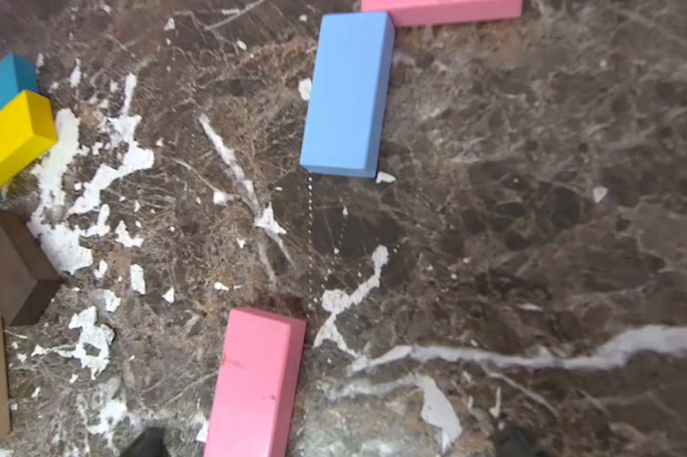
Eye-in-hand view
the lone pink block @ (253, 401) depth = 16.8 cm
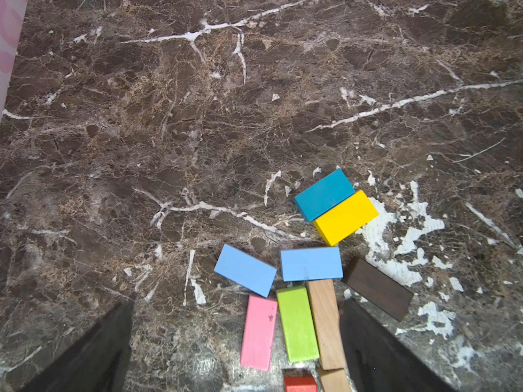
the green block @ (297, 323) depth = 23.0 cm
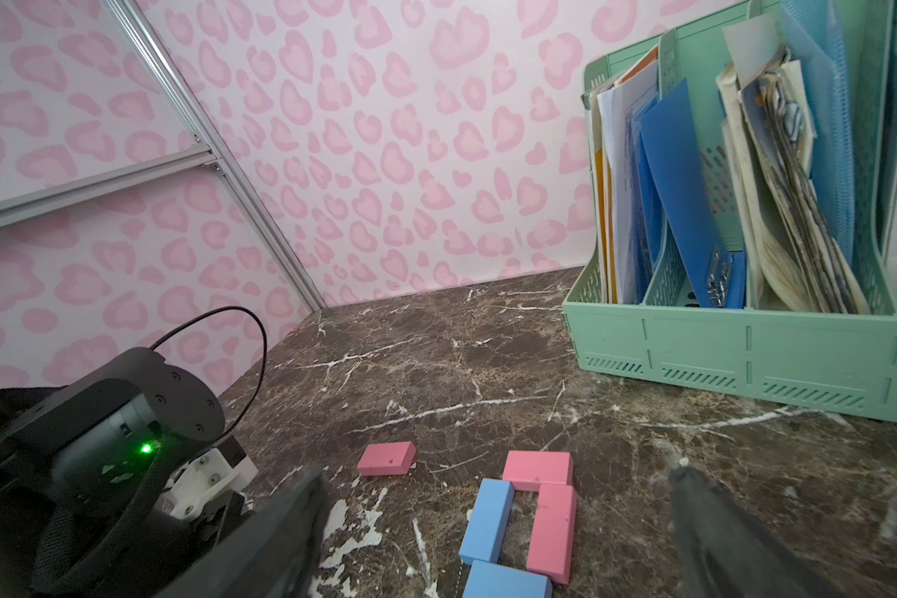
the lone pink block @ (385, 458) depth = 38.7 cm
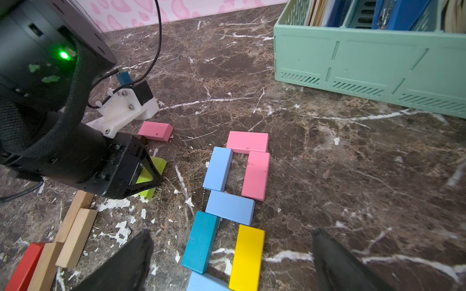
the loose pink block @ (155, 130) depth = 30.2 cm
